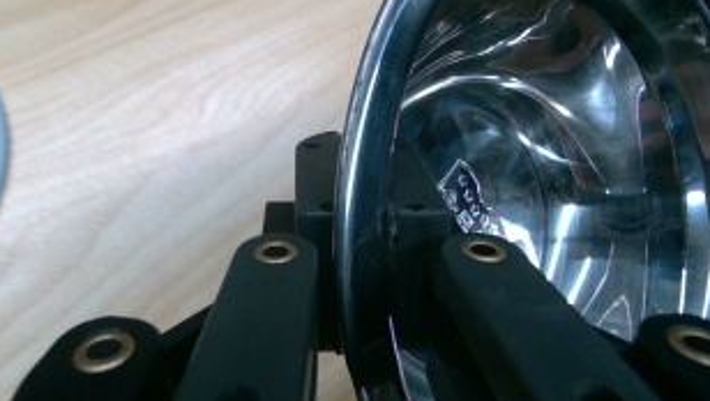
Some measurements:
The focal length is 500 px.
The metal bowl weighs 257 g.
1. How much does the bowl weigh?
257 g
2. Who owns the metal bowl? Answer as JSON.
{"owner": null, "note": "can't tell from the photo"}
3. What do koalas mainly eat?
Eucalyptus leaves
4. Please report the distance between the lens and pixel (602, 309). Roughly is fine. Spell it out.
one hundred seventy-seven millimetres
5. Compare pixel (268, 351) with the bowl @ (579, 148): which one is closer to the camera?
pixel (268, 351)
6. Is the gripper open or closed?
The gripper is closed on the rim of a shiny metal bowl.
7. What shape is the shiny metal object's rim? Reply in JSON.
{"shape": "round"}
